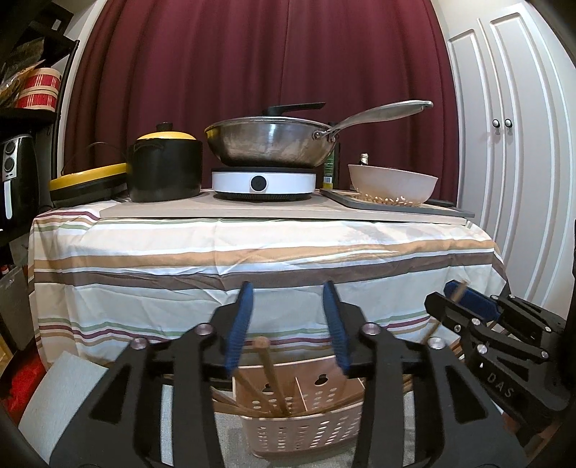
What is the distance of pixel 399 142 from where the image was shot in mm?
820

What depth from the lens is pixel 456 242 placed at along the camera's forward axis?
36.5cm

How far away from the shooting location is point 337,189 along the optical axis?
75.5 cm

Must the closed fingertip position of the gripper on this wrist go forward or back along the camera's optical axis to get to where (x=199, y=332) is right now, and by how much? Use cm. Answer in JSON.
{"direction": "back", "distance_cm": 5.1}

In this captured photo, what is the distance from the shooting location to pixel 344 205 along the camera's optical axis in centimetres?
45.7

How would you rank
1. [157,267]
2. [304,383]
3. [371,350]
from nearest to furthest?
[371,350] → [304,383] → [157,267]

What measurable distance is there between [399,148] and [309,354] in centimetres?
86.7

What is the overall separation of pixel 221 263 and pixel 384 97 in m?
0.91

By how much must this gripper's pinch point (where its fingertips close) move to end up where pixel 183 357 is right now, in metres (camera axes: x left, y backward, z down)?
(0.038, 0.066, 0.011)

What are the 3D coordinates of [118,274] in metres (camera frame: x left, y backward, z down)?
(0.299, -0.304, 0.074)

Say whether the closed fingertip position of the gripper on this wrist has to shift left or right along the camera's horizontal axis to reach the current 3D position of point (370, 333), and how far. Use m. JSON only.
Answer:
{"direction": "right", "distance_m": 0.033}

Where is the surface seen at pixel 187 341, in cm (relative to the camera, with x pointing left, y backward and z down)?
(4.0, -7.4, 4.3)

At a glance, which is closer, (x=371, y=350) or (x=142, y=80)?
(x=371, y=350)

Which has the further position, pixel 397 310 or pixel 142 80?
pixel 142 80

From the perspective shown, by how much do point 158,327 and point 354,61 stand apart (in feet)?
3.62

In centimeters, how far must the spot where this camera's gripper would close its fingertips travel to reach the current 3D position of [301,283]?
21.4

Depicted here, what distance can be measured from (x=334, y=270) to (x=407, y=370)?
27.4 centimetres

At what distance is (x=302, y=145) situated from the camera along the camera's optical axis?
0.41 m

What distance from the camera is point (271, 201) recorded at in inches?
18.47

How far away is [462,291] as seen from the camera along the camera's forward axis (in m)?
0.13

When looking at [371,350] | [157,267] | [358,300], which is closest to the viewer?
[371,350]

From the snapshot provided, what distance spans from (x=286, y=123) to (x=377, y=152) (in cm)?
61.0

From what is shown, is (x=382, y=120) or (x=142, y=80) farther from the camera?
(x=142, y=80)

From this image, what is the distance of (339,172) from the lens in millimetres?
822

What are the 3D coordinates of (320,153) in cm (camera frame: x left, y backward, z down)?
(-7.0, -45.3, -17.0)

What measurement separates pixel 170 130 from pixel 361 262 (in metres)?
0.54

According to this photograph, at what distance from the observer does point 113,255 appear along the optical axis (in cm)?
29.7
